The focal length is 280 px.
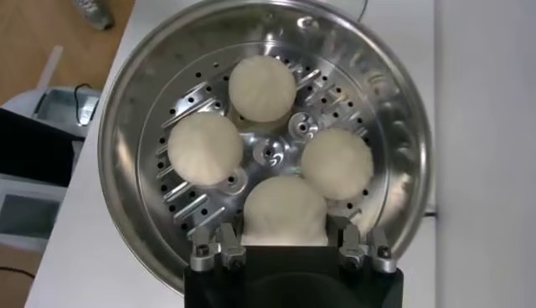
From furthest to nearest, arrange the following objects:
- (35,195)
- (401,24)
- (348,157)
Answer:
(35,195)
(401,24)
(348,157)

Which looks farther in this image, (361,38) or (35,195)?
(35,195)

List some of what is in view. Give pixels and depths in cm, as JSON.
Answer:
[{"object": "steamer", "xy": [125, 168], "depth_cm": 26.1}]

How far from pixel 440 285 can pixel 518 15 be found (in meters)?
0.418

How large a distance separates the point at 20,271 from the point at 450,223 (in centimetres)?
137.2

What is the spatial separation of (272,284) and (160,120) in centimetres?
23.9

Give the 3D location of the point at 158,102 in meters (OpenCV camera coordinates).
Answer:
(-0.129, -0.060, 0.311)

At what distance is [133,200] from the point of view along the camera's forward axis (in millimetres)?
258

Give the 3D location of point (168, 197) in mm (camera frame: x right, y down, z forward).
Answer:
(-109, 45, 291)

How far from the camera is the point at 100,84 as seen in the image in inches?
48.93

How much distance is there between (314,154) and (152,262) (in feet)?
0.575

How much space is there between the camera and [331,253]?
0.160m

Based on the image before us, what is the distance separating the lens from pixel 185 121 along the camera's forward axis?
0.273 m

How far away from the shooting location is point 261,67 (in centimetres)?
29.0

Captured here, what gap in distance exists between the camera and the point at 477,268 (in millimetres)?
377

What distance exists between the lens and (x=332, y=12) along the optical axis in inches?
11.24

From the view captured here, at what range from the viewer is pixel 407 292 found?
1.405ft

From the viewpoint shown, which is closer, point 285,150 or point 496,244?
point 285,150
